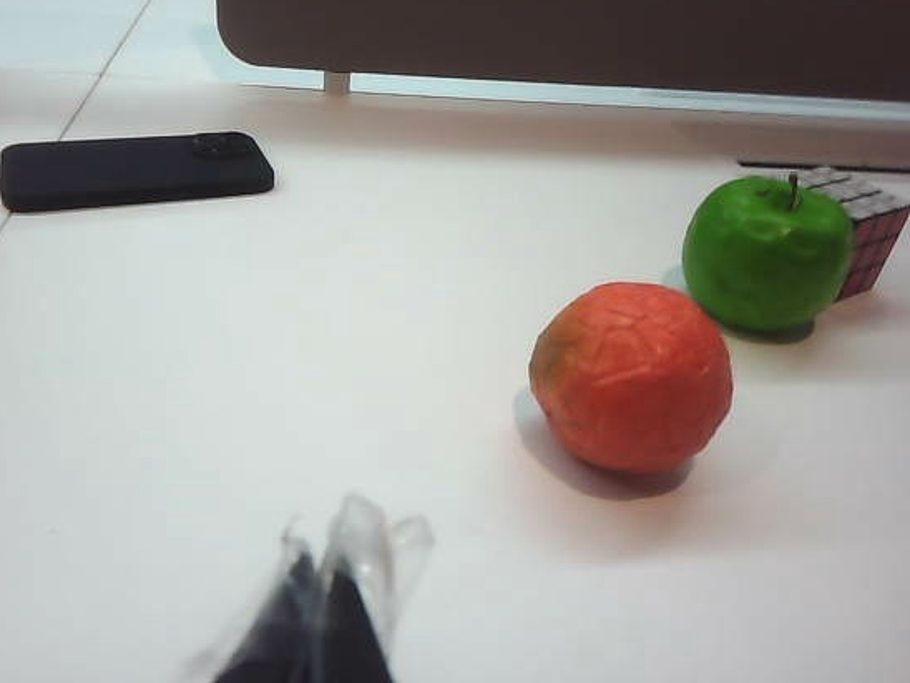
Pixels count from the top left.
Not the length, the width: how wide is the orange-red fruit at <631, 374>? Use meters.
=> 0.071
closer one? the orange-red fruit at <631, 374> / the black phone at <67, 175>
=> orange-red fruit
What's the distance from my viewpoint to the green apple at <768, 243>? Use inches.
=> 14.4
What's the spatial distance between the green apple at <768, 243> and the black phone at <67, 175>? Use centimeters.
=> 39.7
